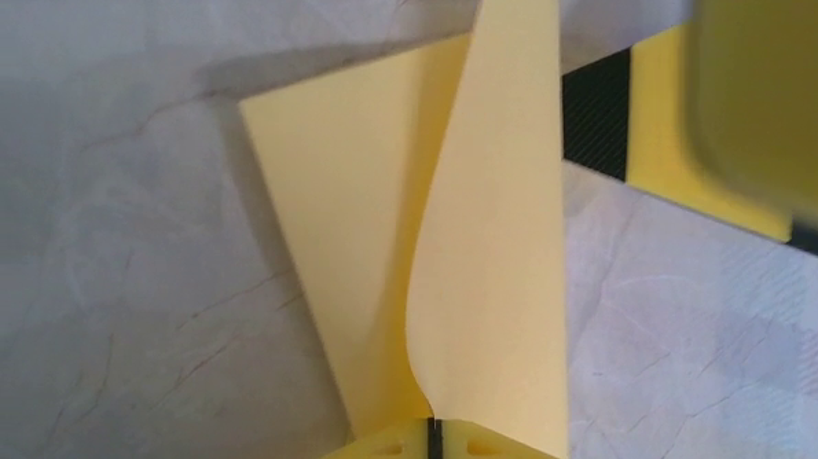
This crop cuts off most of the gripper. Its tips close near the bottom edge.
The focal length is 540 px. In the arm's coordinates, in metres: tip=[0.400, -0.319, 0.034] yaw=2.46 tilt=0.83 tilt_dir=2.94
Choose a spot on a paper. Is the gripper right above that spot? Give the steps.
Paper: at (410, 162)
Going straight down, the gripper lands at: (392, 429)
Offset right in the picture: about -0.005 m, ignoring height (the point only appears right of the landing spot because of the viewpoint)
Offset up in the picture: about 0.049 m
Picture right, in the arm's axes = (cos(yaw), sin(yaw)) = (cos(2.46), sin(2.46)) = (-0.777, 0.630)
Picture up, in the arm's axes = (-sin(yaw), cos(yaw)) = (-0.630, -0.777)
Move = offset right * picture right + offset up * picture up = -0.005 * (-0.777, 0.630) + 0.049 * (-0.630, -0.777) = (-0.027, -0.041) m
New position = tip + move = (0.400, -0.319) + (-0.027, -0.041) = (0.373, -0.360) m
Distance to move = sqrt((-0.027)^2 + (-0.041)^2) = 0.049 m
Lined up (within 0.02 m)? 0.049 >= 0.02, so no
